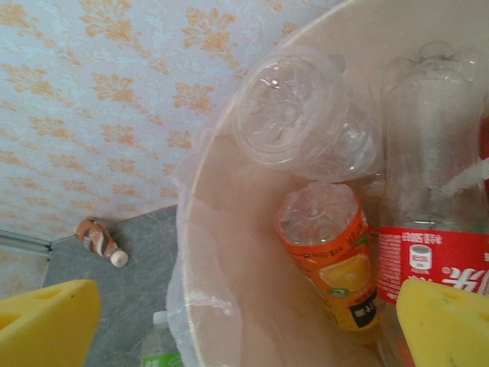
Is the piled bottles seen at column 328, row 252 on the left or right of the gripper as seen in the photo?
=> right
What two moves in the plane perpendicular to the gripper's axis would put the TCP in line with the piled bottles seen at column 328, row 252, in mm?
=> 51 mm right and 50 mm down
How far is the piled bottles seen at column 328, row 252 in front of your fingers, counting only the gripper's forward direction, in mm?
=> ~80 mm
